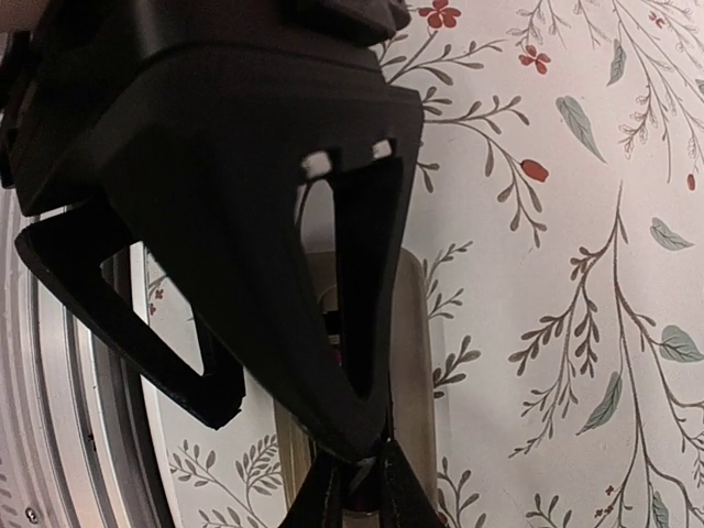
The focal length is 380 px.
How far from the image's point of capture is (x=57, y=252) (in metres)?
0.070

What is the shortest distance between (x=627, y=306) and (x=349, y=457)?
116 mm

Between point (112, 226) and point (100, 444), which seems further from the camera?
point (100, 444)

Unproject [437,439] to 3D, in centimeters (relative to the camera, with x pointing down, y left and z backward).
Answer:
(6.1, -2.8, -11.6)

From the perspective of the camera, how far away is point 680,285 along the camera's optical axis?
0.371 ft

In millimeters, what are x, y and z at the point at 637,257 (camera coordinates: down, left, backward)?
(-1, -110, -117)

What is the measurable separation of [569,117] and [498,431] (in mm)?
124

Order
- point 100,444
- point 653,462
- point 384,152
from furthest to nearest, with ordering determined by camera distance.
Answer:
point 100,444 > point 653,462 > point 384,152

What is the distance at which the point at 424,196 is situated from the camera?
0.419 ft

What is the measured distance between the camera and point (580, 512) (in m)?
0.105

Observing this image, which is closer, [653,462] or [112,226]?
[112,226]

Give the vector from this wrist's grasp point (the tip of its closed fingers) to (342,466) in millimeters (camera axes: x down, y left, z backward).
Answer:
(-2, 4, 11)

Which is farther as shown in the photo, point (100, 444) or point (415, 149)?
point (100, 444)

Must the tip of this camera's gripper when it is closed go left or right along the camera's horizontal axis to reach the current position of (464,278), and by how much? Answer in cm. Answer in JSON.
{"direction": "right", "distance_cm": 3.6}

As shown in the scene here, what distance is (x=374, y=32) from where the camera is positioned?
0.053m

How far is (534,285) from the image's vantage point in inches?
4.72

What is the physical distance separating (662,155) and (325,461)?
17.5 centimetres

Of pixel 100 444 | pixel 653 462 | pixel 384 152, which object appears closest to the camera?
pixel 384 152

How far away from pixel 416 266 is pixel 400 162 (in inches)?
2.00

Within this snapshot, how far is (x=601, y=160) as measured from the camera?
12.4 cm

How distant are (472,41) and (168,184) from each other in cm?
15.0

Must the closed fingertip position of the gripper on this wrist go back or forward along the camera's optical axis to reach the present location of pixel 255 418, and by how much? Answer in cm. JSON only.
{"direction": "forward", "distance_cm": 2.9}

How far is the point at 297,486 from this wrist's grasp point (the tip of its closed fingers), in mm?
36

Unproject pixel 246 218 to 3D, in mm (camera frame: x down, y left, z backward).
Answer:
(-4, 11, -36)

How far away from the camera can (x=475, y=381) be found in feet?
0.385

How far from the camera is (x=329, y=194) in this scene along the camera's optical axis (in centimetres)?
13.1

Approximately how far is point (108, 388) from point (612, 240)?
0.216 meters
